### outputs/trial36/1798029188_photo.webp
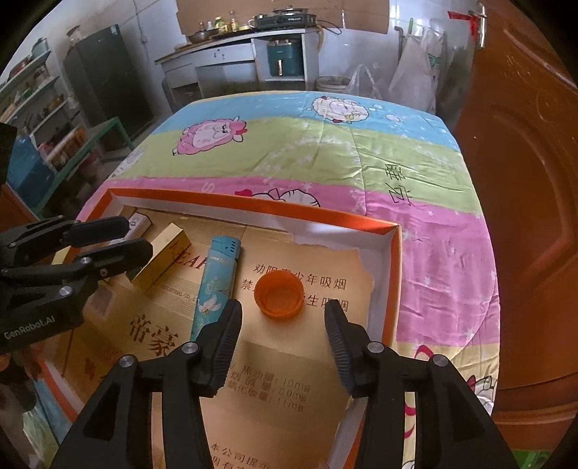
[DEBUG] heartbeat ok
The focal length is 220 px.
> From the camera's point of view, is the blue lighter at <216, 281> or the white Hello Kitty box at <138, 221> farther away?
white Hello Kitty box
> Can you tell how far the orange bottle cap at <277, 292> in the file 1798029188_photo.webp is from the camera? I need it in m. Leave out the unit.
0.143
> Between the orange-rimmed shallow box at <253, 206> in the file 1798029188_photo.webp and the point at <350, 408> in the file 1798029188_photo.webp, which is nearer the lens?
point at <350, 408> in the file 1798029188_photo.webp
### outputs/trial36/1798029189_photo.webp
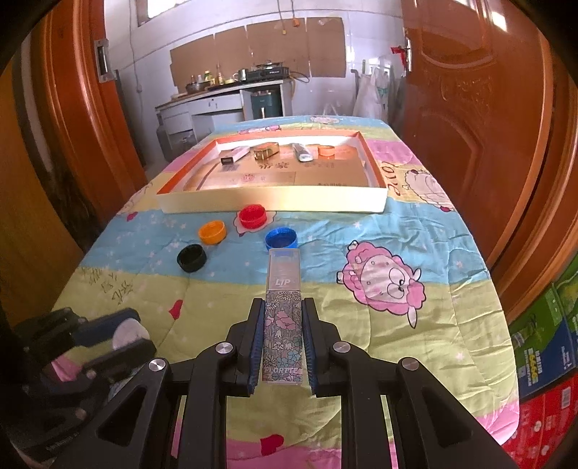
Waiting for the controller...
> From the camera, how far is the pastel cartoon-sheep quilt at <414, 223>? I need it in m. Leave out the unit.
0.224
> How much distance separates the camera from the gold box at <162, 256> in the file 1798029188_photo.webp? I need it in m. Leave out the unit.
0.157
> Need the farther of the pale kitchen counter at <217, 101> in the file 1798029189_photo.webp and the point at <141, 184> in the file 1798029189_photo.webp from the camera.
pale kitchen counter at <217, 101> in the file 1798029189_photo.webp
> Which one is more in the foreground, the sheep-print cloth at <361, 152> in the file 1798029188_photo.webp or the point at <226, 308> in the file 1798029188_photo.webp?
point at <226, 308> in the file 1798029188_photo.webp
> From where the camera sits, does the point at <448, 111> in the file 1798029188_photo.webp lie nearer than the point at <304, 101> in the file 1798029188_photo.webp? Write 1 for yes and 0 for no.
0
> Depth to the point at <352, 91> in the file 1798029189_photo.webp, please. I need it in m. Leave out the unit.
1.626
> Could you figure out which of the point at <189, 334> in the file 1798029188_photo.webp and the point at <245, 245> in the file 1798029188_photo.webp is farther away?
point at <245, 245> in the file 1798029188_photo.webp
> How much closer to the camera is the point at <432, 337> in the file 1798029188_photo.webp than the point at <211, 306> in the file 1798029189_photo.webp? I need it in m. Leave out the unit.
0.058
